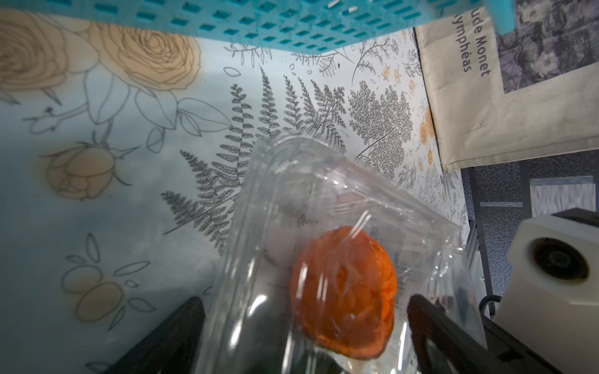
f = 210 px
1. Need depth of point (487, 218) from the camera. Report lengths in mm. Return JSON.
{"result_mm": 508}
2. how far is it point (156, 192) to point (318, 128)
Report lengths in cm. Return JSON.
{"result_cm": 10.9}
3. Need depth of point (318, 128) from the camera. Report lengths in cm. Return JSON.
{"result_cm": 15.7}
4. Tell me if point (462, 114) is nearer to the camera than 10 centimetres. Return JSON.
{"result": false}
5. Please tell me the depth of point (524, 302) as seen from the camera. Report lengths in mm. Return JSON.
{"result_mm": 121}
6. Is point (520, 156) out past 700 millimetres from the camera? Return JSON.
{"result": false}
